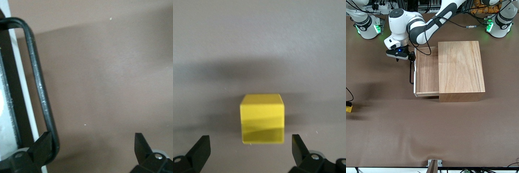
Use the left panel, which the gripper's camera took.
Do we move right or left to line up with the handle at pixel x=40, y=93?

left

